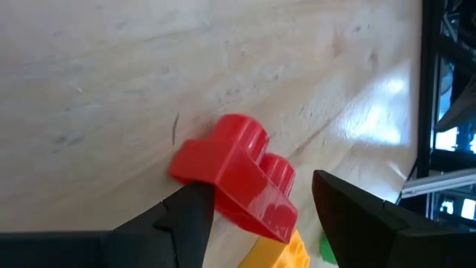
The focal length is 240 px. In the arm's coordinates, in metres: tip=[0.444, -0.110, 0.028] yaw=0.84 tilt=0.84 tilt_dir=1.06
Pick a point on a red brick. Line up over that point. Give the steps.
Red brick: pixel (234, 175)
Spot straight below the gripper: (262, 178)
Offset right in the picture ≈ -0.019 m
Offset up in the picture ≈ 0.006 m
Picture right, in the arm's axes = (cos(yaw), sin(yaw)) = (cos(0.84), sin(0.84)) = (0.667, 0.745)
Picture up, in the arm's axes = (-sin(yaw), cos(yaw)) = (-0.745, 0.667)
Move = offset right × picture right + offset up × picture up = -0.019 × (0.667, 0.745) + 0.006 × (-0.745, 0.667) = (-0.017, -0.010) m
Goal = tip + move = (0.444, -0.110) + (-0.017, -0.010) = (0.427, -0.120) m
Distance to move = √((-0.017)² + (-0.010)²) = 0.01972 m
Lined up to begin with (within 0.02 m)? 0.01972 < 0.02, so yes
